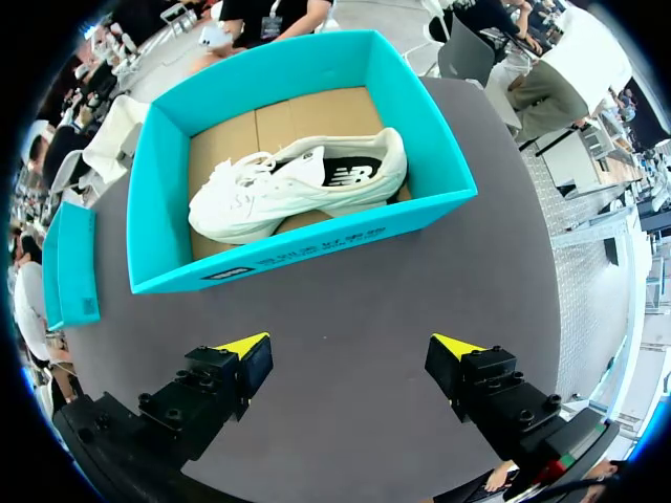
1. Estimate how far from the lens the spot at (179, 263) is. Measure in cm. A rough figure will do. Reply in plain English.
About 25 cm.
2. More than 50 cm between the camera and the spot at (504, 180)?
No
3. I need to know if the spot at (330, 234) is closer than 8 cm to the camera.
No
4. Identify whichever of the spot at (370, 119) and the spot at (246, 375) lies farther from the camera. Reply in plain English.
I'd go with the spot at (370, 119).
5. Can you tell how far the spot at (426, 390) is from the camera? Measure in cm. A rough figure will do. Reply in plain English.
Maybe 29 cm.
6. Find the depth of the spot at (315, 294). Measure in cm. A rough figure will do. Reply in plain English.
Depth: 30 cm.
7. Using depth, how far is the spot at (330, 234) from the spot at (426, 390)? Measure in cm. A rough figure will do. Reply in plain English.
They're about 29 cm apart.
